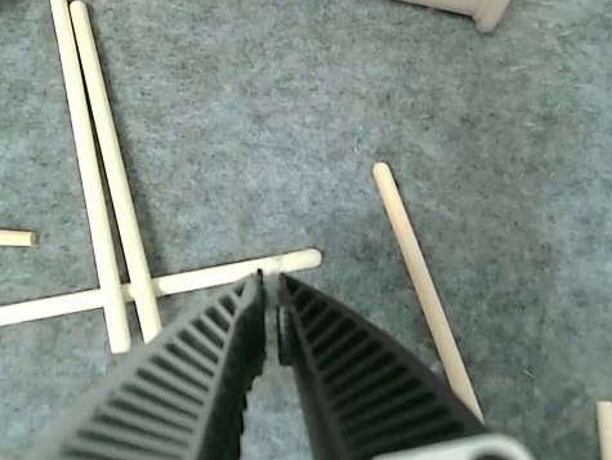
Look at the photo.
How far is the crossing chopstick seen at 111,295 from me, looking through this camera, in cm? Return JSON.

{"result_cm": 17.5}

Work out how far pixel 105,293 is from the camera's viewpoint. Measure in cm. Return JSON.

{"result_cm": 17.6}

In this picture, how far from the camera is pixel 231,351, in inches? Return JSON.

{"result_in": 4.2}

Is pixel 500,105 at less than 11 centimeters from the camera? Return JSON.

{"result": false}

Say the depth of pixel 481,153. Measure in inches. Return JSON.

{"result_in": 7.6}

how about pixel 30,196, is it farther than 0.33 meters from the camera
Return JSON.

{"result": false}

